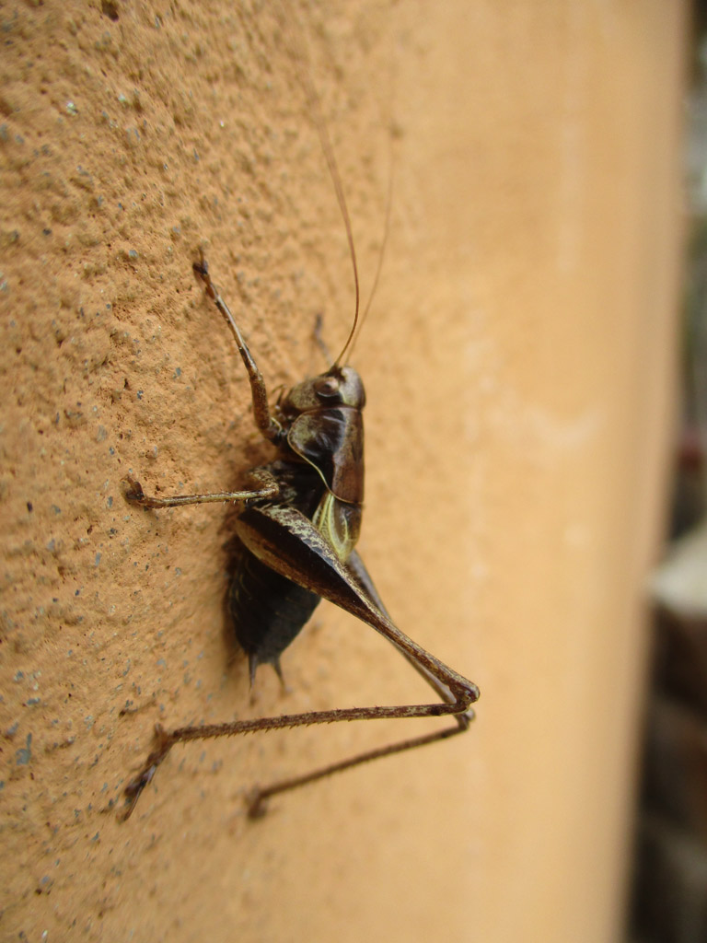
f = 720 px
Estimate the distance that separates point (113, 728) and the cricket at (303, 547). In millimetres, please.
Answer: 11 mm
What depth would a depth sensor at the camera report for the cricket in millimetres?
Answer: 34 mm
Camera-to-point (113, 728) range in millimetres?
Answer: 31 mm
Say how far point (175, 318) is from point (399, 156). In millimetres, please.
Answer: 24 mm
